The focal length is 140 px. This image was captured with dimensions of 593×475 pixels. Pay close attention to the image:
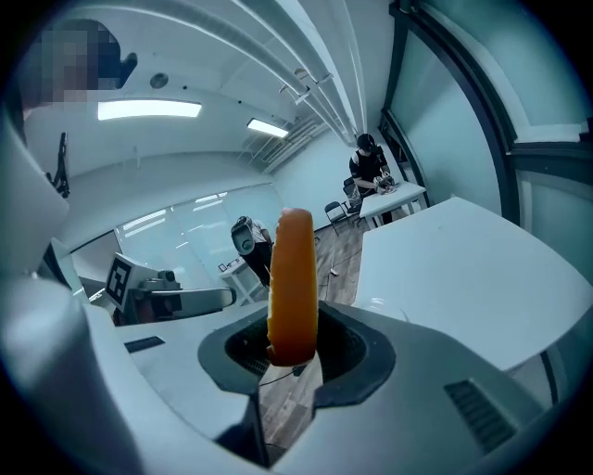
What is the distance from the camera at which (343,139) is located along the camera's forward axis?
267.0cm

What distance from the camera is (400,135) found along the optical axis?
139.2cm

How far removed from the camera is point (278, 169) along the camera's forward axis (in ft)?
14.20

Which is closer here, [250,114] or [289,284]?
[289,284]

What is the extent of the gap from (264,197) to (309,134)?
7.212ft

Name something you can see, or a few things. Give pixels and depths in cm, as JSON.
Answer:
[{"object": "bread", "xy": [293, 283], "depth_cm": 7.0}]

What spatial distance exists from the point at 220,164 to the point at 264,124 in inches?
67.12

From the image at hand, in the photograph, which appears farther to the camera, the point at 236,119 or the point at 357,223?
the point at 357,223

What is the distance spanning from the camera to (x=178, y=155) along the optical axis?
227.7 cm

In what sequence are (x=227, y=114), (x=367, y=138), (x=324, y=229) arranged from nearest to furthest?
1. (x=367, y=138)
2. (x=227, y=114)
3. (x=324, y=229)

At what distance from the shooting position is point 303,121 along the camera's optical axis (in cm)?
299.1

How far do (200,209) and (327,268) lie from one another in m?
2.77

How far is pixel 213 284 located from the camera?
7.851 feet

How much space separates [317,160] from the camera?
3.69m

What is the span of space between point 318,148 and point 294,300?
14.115 feet

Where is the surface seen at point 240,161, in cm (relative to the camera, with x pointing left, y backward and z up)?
(167.9, -366.6, 213.5)

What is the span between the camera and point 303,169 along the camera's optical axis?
396.0 cm

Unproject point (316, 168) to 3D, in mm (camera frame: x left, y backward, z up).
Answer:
(-531, -3786, 1910)
